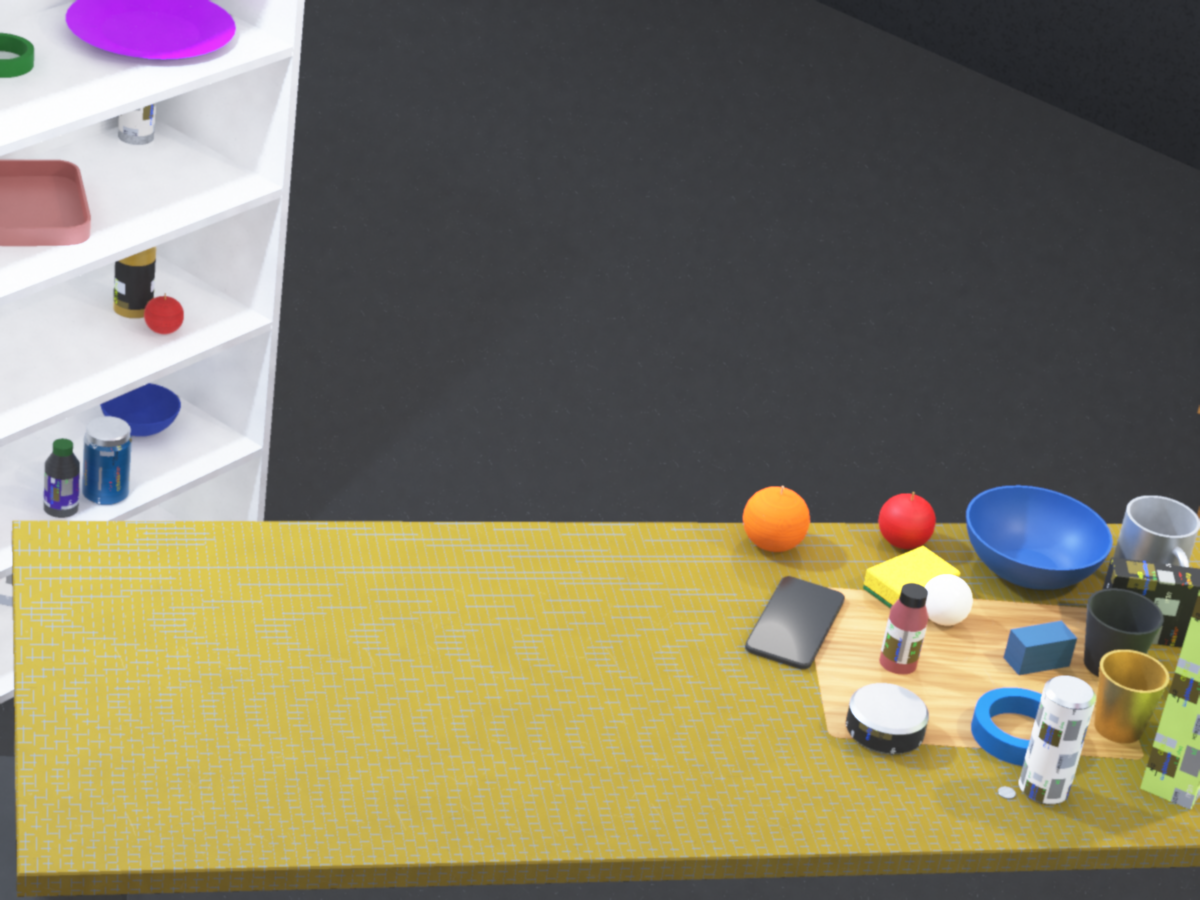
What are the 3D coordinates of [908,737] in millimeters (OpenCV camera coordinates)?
(323, 301, 2938)

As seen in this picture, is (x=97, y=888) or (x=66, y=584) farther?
(x=66, y=584)

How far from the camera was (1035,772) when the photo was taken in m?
2.897

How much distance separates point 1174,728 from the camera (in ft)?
9.529

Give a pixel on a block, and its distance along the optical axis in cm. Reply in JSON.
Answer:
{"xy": [1040, 648], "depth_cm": 309.0}

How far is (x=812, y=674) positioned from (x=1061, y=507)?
0.449m

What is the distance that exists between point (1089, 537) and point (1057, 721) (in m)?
0.484

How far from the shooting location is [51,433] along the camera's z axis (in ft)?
14.294

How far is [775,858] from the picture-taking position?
279.1cm

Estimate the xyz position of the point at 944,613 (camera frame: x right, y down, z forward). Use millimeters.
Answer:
(385, 183, 3131)

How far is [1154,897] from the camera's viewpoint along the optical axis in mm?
4143

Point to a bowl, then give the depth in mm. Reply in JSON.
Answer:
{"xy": [1037, 536], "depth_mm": 3322}

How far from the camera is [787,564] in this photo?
3.226 metres

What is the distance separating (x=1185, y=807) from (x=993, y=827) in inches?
8.72

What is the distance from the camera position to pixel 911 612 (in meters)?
3.035

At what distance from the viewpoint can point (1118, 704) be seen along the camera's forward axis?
2.987m

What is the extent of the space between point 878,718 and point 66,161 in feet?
5.606

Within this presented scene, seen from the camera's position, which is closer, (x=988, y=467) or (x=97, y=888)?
(x=97, y=888)

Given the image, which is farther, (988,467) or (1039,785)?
(988,467)
